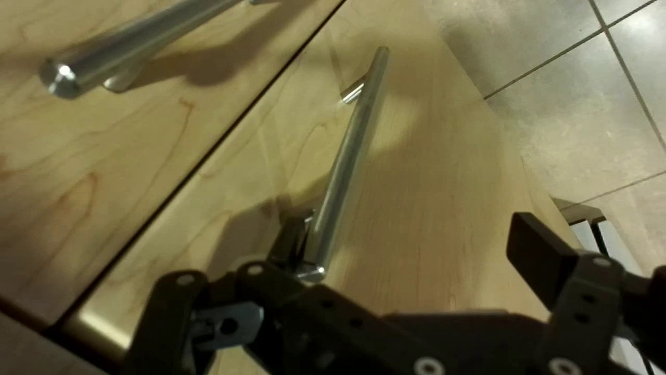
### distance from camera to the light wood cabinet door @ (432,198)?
32.1 cm

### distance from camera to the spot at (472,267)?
32.0 cm

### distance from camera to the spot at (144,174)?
13.8 cm

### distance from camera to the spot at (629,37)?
65.5 cm

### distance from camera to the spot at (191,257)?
13.7 cm

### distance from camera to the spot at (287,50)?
24.9 cm

